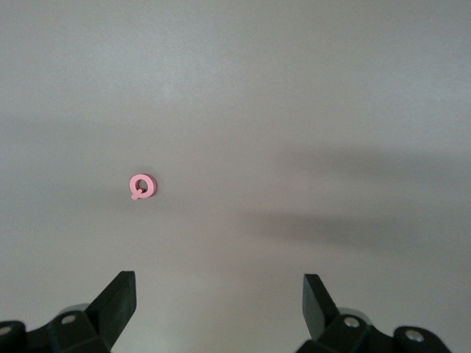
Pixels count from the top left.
In reality, the pink letter is 3.5 centimeters wide.
